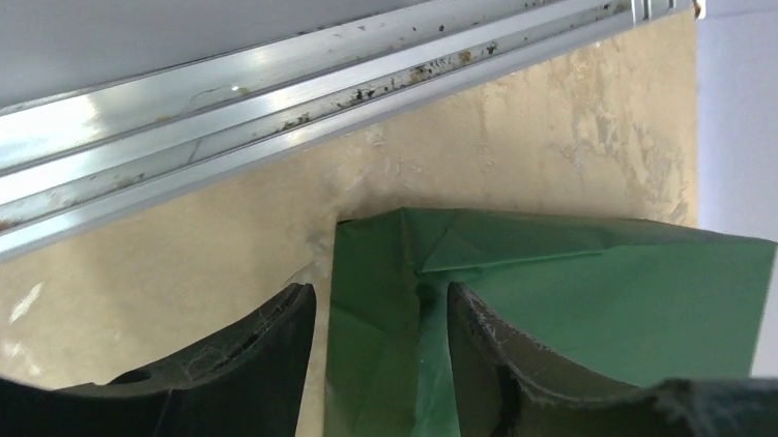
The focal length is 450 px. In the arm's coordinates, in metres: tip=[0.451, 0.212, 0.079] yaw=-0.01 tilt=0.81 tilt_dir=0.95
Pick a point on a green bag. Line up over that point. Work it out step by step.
Green bag: pixel (635, 293)
Spot straight below the gripper: (310, 245)
Error right in the image ≈ 0.126 m
Error up in the image ≈ -0.021 m
Image right, in the arm's axes = (cos(yaw), sin(yaw)) = (cos(-0.01), sin(-0.01)) = (1.000, -0.010)
Image up, in the arm's axes = (-sin(yaw), cos(yaw)) = (0.010, 1.000)
Move = error right × image right + error up × image up = 0.126 × (1.000, -0.010) + (-0.021) × (0.010, 1.000) = (0.126, -0.022) m
New position = tip + move = (0.451, 0.212) + (0.126, -0.022) = (0.577, 0.190) m
Length of the move = √(0.126² + (-0.022)²) = 0.128 m
Lined up already (within 0.02 m)? 0.128 ≥ 0.02, so no
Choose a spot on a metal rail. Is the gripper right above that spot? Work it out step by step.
Metal rail: pixel (74, 158)
Spot straight below the gripper: (310, 245)
Error right in the image ≈ -0.085 m
Error up in the image ≈ 0.041 m
Image right, in the arm's axes = (cos(yaw), sin(yaw)) = (cos(-0.01), sin(-0.01)) = (1.000, -0.010)
Image up, in the arm's axes = (-sin(yaw), cos(yaw)) = (0.010, 1.000)
Move = error right × image right + error up × image up = -0.085 × (1.000, -0.010) + 0.041 × (0.010, 1.000) = (-0.085, 0.042) m
New position = tip + move = (0.451, 0.212) + (-0.085, 0.042) = (0.366, 0.254) m
Length of the move = √((-0.085)² + 0.042²) = 0.095 m
Lined up (within 0.02 m)? 0.095 ≥ 0.02, so no
